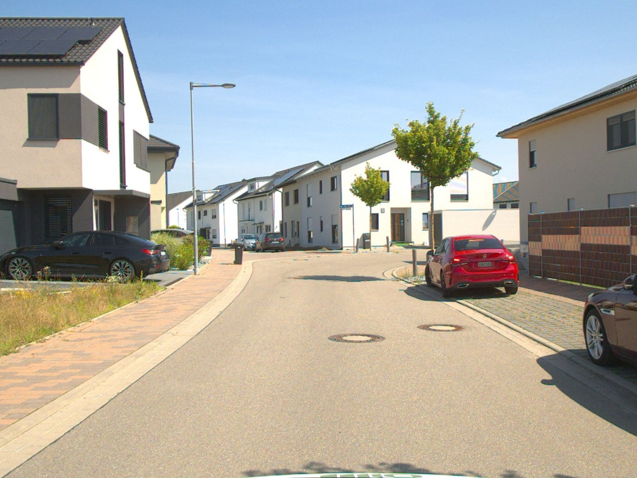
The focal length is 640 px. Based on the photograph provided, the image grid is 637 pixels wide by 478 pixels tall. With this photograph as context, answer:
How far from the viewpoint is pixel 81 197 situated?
69.5 ft

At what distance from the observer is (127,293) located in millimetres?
14004

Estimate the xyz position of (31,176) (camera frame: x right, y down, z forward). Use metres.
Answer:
(-8.86, -1.84, 20.12)

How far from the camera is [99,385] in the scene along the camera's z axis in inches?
261

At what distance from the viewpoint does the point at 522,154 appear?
1194 inches

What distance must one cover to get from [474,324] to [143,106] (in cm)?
2175

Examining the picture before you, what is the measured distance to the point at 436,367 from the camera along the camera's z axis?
24.8ft

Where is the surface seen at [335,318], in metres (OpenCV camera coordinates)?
(0.31, 1.39, 11.68)

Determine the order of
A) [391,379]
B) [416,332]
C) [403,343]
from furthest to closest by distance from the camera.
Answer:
[416,332] > [403,343] > [391,379]

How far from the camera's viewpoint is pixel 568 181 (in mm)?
26503

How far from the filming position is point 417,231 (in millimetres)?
49347

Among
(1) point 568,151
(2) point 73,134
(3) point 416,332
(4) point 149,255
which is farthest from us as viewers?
(1) point 568,151

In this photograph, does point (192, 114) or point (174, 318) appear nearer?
point (174, 318)

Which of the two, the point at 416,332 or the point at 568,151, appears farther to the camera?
the point at 568,151

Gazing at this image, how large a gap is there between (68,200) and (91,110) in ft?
9.53

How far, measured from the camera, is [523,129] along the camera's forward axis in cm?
2902

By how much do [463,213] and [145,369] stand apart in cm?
3932

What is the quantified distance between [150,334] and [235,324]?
1.55m

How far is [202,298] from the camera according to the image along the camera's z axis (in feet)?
48.3

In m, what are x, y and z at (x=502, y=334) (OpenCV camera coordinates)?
(2.86, 1.41, 9.93)

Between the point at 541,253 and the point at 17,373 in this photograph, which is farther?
the point at 541,253

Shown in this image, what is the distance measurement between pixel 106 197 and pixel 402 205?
29.8m

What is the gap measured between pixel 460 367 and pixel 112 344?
4726mm
